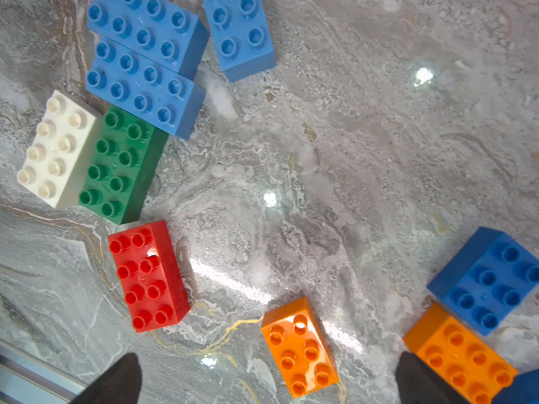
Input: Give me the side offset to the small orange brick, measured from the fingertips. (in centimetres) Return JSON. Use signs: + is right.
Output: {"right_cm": 1.9}
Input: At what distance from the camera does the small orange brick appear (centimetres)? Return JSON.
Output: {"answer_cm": 16.4}
